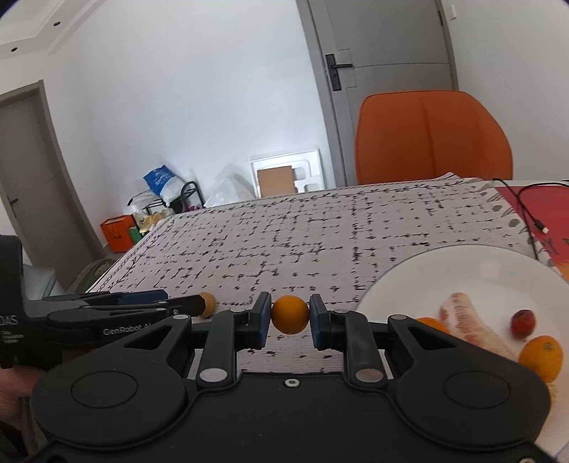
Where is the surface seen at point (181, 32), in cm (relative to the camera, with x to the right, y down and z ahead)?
(-76.5, -139.7, 131.5)

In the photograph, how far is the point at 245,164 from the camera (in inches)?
69.86

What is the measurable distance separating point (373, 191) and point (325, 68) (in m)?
1.275

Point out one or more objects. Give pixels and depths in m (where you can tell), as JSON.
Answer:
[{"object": "small red fruit", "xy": [523, 322]}, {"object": "white plate", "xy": [462, 270], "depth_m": 0.202}, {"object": "small orange fruit", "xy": [290, 314], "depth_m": 0.119}]

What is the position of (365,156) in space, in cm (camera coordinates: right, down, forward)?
(17.7, -19.0, 60.7)

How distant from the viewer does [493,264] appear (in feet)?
0.620

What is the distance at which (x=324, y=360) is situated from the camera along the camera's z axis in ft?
0.640

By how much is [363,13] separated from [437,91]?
0.995 meters

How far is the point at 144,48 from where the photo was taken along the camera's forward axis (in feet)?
4.555

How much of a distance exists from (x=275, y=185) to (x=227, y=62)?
898mm

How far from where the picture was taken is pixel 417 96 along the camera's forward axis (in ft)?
2.061

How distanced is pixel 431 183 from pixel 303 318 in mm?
403

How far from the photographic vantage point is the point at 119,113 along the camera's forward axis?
1.685 metres

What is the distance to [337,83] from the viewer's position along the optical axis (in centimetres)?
137.8

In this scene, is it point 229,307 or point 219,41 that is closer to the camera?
point 229,307

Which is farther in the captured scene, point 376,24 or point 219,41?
point 219,41

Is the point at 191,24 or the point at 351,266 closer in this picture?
the point at 351,266

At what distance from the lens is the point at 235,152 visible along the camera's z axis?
1.748m
